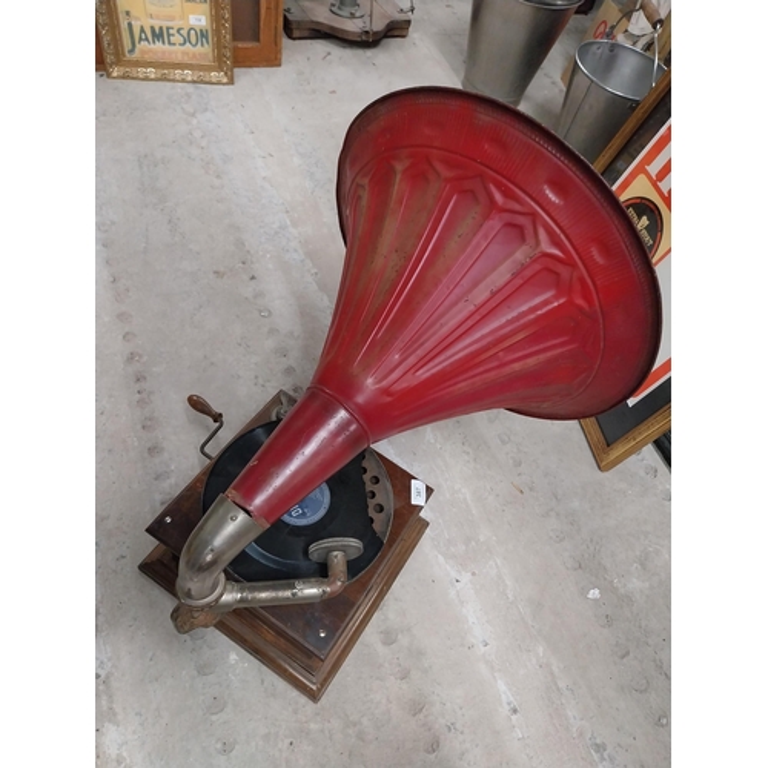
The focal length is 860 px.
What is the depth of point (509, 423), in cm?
155.9
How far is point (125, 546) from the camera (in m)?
1.29
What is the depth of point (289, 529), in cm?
115.3
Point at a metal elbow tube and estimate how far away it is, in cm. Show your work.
Position in the image: (214, 552)
Endpoints: (186, 604), (237, 506)
Apparent size = sqrt((237 - 186)^2 + (604 - 506)^2) = 110 px
Actual size: about 12.2 cm
Depth = focal length * actual size / apparent size = 860 * 12.2 / 110 = 95.4 cm
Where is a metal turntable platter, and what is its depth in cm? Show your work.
Position in the image: (311, 515)
Endpoints: (203, 506), (390, 519)
Apparent size = sqrt((390 - 203)^2 + (519 - 506)^2) = 187 px
Actual size: about 25.8 cm
Depth = focal length * actual size / apparent size = 860 * 25.8 / 187 = 118.7 cm
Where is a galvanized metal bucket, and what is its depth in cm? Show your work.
Position in the image: (604, 94)
Endpoints: (573, 148), (630, 46)
Apparent size = sqrt((630 - 573)^2 + (148 - 46)^2) = 117 px
Actual size: about 25.4 cm
Depth = focal length * actual size / apparent size = 860 * 25.4 / 117 = 186.7 cm
